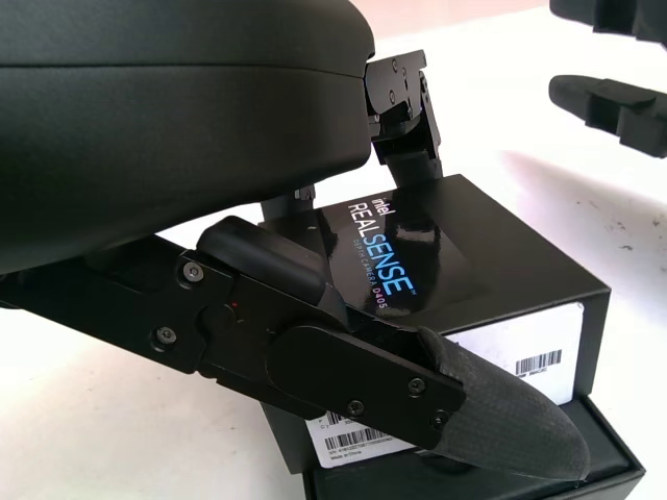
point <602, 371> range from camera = 18.6 cm
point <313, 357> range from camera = 7.7 cm
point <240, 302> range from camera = 7.6 cm
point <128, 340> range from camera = 7.4 cm
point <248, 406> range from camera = 18.9 cm
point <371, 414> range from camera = 8.2 cm
